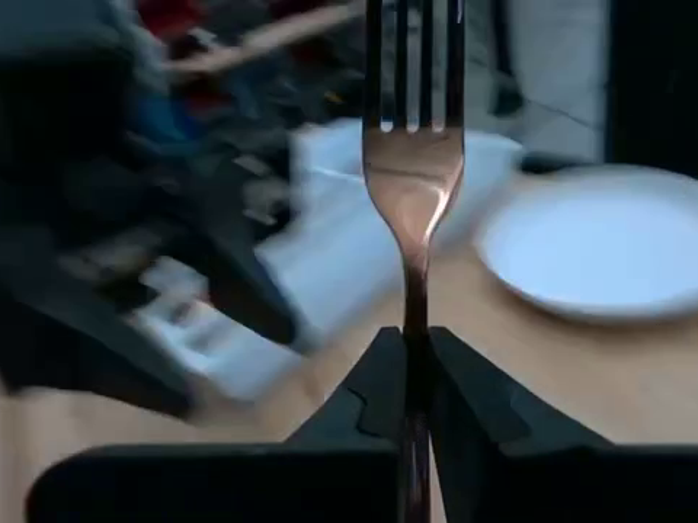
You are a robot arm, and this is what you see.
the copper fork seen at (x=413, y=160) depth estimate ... 4 inches
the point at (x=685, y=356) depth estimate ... 11 inches
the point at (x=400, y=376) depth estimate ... 3 inches
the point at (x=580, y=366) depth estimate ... 12 inches
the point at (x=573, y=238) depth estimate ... 16 inches
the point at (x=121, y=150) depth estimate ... 7 inches
